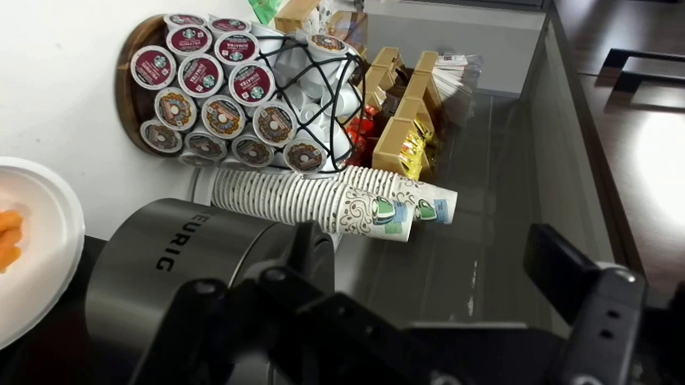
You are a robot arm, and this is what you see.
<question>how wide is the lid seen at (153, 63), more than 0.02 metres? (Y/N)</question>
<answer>Y.</answer>
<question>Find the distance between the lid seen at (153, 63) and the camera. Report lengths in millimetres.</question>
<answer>About 449 millimetres from the camera.</answer>
